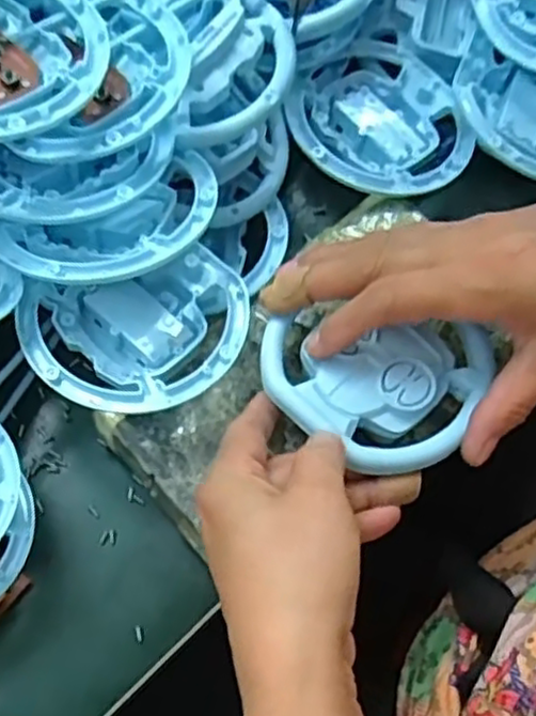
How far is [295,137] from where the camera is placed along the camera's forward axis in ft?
1.428

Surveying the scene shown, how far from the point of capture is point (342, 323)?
0.332 meters

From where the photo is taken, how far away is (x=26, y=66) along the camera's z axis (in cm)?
33.2

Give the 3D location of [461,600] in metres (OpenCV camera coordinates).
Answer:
(0.104, 0.131, 0.389)

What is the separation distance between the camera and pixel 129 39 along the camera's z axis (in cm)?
37.3

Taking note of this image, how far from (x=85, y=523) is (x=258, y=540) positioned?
12.7cm

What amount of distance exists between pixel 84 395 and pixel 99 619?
0.106 m

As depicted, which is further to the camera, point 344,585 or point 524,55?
point 524,55

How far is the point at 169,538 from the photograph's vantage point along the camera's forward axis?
0.353m

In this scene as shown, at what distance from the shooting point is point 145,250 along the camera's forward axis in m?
0.333

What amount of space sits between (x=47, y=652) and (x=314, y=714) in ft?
0.504

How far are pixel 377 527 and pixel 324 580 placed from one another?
0.273 ft

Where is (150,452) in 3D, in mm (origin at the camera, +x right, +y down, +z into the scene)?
(-57, 46, 349)

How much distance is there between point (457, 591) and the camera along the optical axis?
393mm

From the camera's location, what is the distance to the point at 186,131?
379mm

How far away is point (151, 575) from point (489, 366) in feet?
0.607

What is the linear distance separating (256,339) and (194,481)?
0.081 meters

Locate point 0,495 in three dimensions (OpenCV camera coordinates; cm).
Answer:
(-11.8, 6.0, 31.2)

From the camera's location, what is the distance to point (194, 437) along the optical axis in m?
0.356
